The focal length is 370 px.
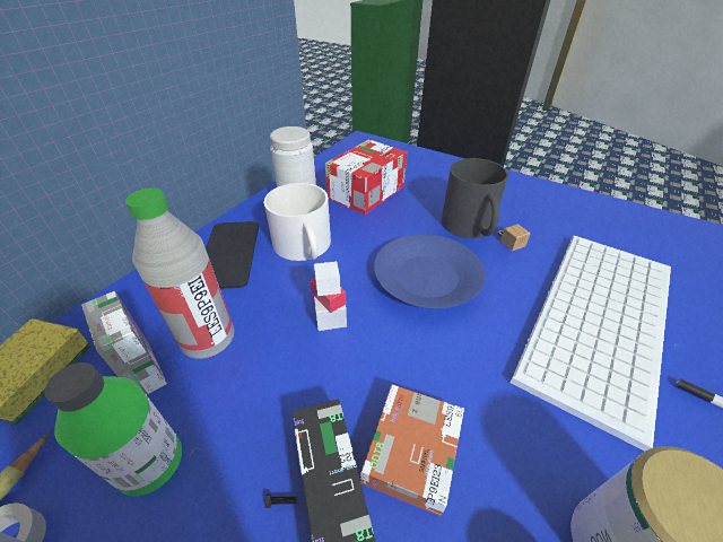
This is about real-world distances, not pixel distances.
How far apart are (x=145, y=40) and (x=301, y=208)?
1.196 feet

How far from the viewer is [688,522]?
21.8cm

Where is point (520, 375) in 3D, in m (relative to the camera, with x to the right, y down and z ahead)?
(0.169, 0.111, 0.398)

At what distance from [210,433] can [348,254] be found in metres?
0.299

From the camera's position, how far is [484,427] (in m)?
0.370

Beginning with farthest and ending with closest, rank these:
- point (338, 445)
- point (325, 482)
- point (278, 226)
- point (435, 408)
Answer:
1. point (278, 226)
2. point (435, 408)
3. point (338, 445)
4. point (325, 482)

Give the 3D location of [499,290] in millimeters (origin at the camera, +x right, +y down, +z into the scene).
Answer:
(189, 27, 510)

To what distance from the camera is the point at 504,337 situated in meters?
0.452

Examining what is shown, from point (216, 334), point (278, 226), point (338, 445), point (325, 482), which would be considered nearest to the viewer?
point (325, 482)

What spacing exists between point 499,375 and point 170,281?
0.354 m

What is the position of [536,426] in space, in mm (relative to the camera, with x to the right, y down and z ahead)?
(173, 154, 371)

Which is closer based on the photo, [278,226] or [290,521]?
[290,521]

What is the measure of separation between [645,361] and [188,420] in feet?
1.598

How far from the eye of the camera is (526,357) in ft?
1.359

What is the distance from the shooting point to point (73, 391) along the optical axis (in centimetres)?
24.8

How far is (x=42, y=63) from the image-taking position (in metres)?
0.499

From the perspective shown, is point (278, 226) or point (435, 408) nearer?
point (435, 408)

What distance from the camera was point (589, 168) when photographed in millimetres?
2444

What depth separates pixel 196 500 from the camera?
0.322 metres

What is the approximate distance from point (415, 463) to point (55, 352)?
386mm

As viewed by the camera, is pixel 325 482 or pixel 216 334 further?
pixel 216 334

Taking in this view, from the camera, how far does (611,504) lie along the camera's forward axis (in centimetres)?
25.4

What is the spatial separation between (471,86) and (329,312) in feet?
6.224
